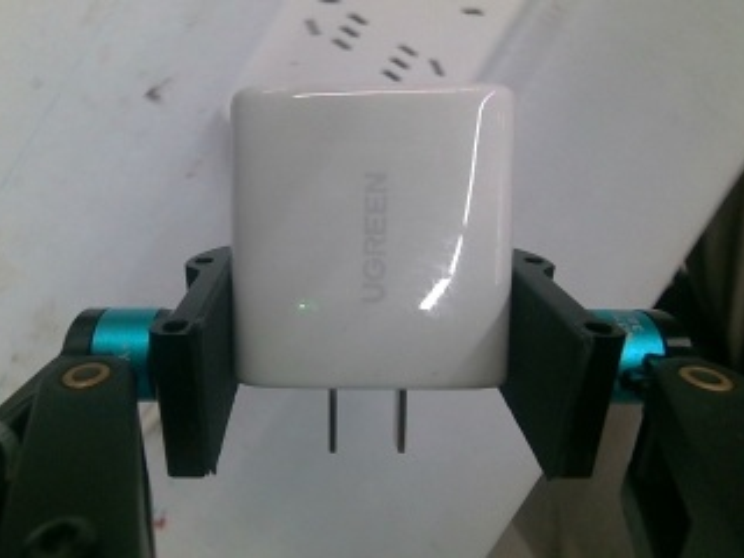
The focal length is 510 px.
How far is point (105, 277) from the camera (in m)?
0.245
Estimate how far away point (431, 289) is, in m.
0.090
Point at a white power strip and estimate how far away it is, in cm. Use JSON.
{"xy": [340, 43], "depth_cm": 21.4}
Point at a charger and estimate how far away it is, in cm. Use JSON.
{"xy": [370, 182], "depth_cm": 8.9}
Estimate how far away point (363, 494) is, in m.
0.242
